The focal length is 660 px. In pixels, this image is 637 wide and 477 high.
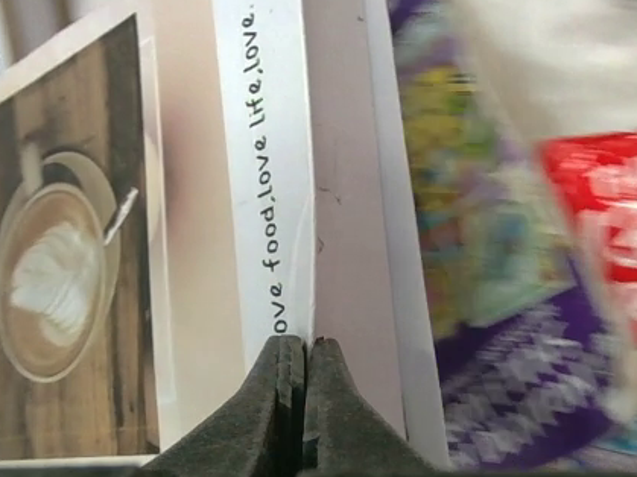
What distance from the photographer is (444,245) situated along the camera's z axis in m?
0.213

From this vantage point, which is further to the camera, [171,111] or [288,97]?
[171,111]

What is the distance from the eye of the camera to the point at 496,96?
0.203 m

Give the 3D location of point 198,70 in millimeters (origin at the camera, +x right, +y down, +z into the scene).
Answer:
(-32, -45, 180)

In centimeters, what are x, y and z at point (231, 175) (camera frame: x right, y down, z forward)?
(-2.2, -1.6, 16.8)

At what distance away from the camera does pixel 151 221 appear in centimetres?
18.6

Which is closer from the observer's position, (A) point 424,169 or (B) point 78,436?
(B) point 78,436

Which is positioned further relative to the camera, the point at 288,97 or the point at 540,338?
the point at 540,338

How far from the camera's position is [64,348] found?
0.206m

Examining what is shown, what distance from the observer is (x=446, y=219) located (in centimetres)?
21.3

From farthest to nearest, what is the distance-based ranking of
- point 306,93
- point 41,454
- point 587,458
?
point 41,454
point 587,458
point 306,93

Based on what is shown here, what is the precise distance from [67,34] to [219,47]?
77 millimetres

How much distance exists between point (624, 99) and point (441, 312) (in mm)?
94

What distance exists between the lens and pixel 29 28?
33.4cm

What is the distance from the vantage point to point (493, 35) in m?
0.243

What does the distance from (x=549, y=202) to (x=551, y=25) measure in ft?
0.258

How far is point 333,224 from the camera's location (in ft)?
0.507

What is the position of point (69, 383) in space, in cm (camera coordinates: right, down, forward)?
(-7.7, 4.5, 20.2)

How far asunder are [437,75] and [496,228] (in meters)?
0.055

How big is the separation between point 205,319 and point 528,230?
0.097 meters

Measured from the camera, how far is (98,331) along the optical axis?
19.6 cm

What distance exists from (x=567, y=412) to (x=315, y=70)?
117 millimetres

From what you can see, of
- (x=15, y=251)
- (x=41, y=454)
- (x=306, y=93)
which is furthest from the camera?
(x=15, y=251)
